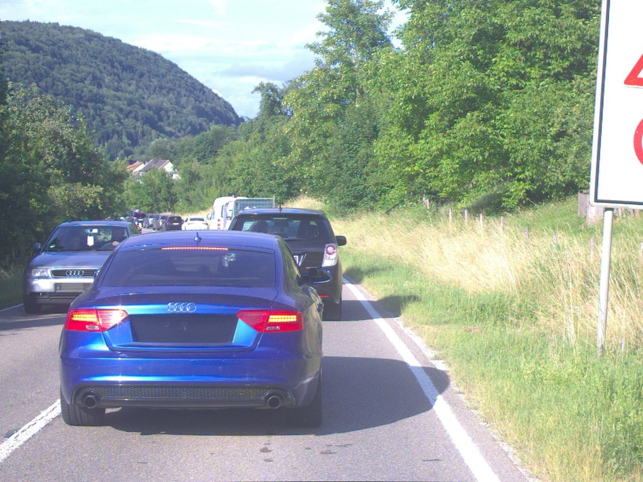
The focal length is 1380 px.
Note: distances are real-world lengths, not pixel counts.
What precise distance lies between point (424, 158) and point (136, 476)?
44360 millimetres

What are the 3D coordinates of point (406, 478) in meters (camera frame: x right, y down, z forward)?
(0.50, 1.38, 8.08)

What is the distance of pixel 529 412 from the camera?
10.1 metres

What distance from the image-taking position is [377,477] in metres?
8.12

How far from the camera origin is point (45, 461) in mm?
8497

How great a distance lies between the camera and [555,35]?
47305 mm

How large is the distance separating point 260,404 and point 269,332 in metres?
0.46

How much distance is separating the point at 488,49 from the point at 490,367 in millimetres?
37352

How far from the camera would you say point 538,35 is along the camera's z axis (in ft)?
155

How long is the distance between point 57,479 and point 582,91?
42.7m

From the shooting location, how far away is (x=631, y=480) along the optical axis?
782 centimetres

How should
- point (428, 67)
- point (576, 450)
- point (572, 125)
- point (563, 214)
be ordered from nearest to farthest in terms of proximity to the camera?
1. point (576, 450)
2. point (572, 125)
3. point (563, 214)
4. point (428, 67)

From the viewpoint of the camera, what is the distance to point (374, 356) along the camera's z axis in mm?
14939

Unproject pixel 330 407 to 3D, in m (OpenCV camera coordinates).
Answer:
(0.07, 1.29, 10.74)

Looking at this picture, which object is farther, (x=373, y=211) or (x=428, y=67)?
(x=373, y=211)

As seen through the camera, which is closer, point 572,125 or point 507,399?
point 507,399

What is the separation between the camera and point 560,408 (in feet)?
31.9

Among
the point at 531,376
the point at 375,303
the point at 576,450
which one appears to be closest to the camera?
the point at 576,450

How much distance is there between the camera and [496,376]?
488 inches

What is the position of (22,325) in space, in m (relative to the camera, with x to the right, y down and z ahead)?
(-4.08, 1.14, 18.82)

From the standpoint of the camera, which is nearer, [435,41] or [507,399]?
[507,399]

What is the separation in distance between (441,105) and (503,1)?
16.4 feet

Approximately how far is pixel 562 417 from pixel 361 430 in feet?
4.74
